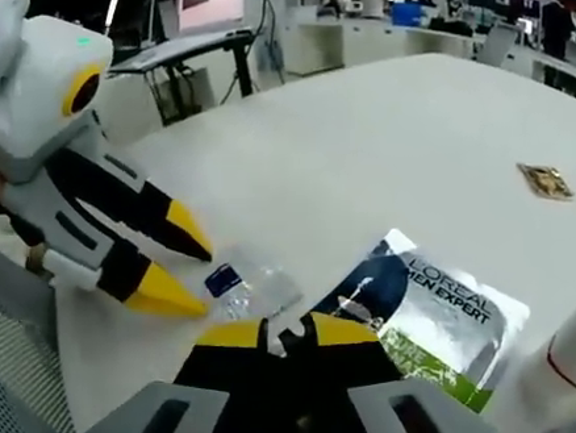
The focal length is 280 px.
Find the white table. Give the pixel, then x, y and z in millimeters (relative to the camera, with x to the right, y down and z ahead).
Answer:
[397, 140], at (131, -89, 305)

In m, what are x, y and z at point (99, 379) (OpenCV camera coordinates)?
(-0.120, 0.108, 0.126)

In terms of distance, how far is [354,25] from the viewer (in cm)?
223.6

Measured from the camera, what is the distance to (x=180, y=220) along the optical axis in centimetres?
17.9

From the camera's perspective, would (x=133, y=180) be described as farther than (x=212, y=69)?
No

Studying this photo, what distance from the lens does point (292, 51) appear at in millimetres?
3132

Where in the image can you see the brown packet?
(546, 180)

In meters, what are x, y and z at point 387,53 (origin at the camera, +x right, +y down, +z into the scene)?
(0.916, -1.476, 2.117)

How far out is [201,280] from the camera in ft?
0.611

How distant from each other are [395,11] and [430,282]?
278.2cm

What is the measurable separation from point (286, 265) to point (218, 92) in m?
1.907

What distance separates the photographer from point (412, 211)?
0.212 m

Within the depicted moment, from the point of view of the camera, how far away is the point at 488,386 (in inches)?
3.85

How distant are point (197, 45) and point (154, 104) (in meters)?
1.260

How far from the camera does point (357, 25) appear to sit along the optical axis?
2211 mm

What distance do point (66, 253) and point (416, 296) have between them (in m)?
0.194

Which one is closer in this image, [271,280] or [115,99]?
[271,280]

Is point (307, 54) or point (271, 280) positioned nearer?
point (271, 280)

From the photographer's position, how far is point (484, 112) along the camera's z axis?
356 mm
